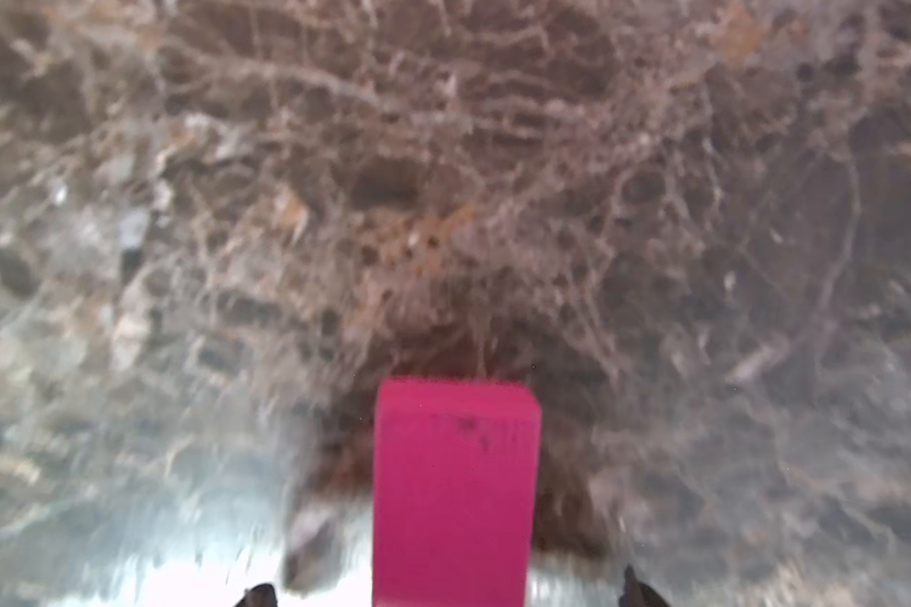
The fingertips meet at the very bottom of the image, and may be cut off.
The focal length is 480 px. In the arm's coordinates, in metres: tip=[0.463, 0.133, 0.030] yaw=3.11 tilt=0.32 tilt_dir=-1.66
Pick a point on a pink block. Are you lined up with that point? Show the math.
Pink block: at (459, 433)
Where the gripper would land: (449, 606)
Gap right in the picture ≈ 0.002 m
Gap up in the picture ≈ 0.037 m
Picture right, in the arm's axes = (cos(yaw), sin(yaw)) = (cos(3.11), sin(3.11)) = (-1.000, 0.032)
Picture up, in the arm's axes = (-sin(yaw), cos(yaw)) = (-0.032, -1.000)
Move = gap right * picture right + gap up * picture up = 0.002 * (-1.000, 0.032) + 0.037 * (-0.032, -1.000) = (-0.003, -0.037) m
Target = tip + move = (0.463, 0.133) + (-0.003, -0.037) = (0.460, 0.096) m
Distance to move = sqrt((-0.003)^2 + (-0.037)^2) = 0.037 m
Lined up (within 0.02 m)? 0.037 >= 0.02, so no
